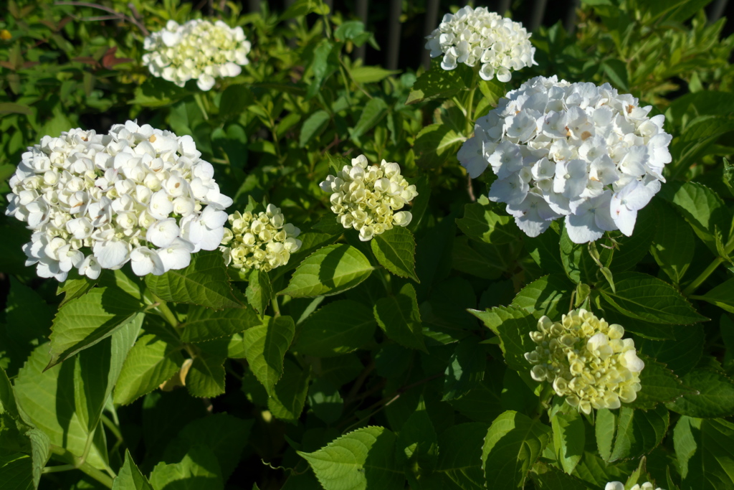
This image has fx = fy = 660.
### Say the depth of the large toothed leaf at pixel (x=196, y=283). I need it in centimetres.
50.5

### Who's closer to the camera, the point at (x=605, y=305) or the pale yellow bud cluster at pixel (x=586, y=361)?
pale yellow bud cluster at pixel (x=586, y=361)

### How much more distant from the viewpoint is the point at (x=623, y=13) than the point at (x=470, y=26) (centimetres)?
16.0

### How far back from the lens is the green leaf at pixel (x=54, y=404) (centimetres)?
58.3

### Straight-line distance, the green leaf at pixel (x=54, y=404) to the large toothed leaf at pixel (x=196, y=283) (centimetres)?
20.1

### Please report the distance between the lens and the point at (x=8, y=237). I need it in centimetres.
63.7

